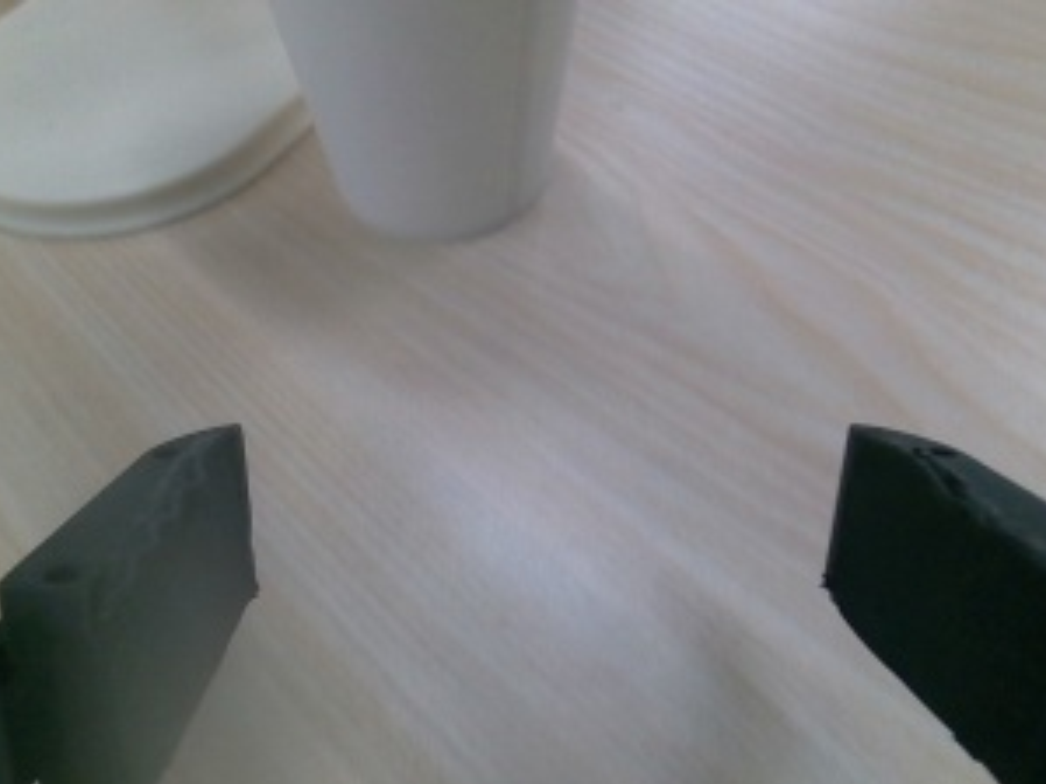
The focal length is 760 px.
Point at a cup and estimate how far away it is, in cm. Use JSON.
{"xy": [432, 75], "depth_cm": 14.6}
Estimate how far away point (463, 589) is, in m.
0.137
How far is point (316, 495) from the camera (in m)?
0.148
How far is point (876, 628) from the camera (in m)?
0.088
